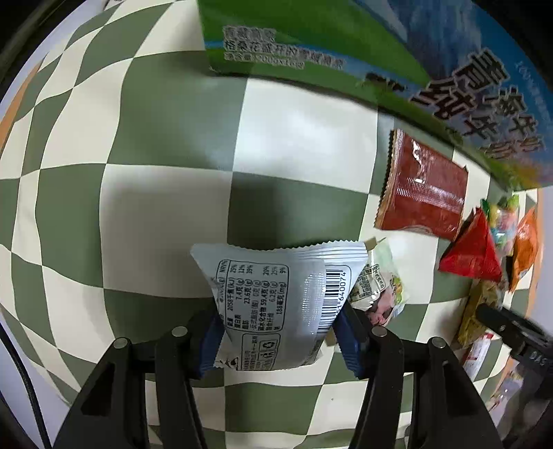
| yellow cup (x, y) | Not found. |
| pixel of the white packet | [277, 304] |
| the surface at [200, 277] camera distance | 12.0 centimeters. |
